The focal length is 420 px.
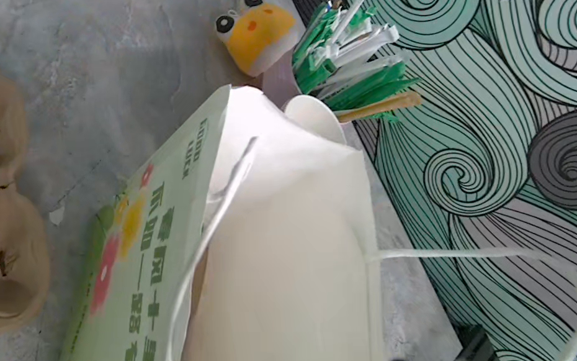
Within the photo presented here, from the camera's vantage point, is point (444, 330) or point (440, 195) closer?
point (444, 330)

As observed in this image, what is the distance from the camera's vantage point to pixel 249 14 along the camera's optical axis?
0.610 m

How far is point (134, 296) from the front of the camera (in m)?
0.236

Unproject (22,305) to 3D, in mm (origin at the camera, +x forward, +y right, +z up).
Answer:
(296, -208, -93)

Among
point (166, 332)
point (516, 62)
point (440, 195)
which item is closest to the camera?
point (166, 332)

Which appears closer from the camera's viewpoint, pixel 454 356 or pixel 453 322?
pixel 454 356

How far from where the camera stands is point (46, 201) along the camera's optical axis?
15.18 inches

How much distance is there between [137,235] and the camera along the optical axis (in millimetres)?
273

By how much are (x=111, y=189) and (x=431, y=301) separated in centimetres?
56.6

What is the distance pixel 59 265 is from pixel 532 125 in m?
0.691

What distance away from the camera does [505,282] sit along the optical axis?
2.677 ft

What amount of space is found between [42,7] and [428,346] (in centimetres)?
72.1

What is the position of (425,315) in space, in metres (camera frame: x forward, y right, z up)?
(0.762, 0.201, -0.195)

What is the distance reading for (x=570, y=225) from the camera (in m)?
0.741

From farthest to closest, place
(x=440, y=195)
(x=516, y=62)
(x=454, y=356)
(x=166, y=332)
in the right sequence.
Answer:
(x=440, y=195), (x=454, y=356), (x=516, y=62), (x=166, y=332)

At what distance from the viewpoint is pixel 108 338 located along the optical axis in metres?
0.250

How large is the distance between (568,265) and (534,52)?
0.985 feet

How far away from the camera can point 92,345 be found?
0.271 metres

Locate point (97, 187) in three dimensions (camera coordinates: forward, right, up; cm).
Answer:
(42.8, -21.3, -0.9)

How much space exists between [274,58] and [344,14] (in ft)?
0.515

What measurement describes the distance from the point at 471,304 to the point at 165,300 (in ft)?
2.497

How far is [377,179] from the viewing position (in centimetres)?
80.4
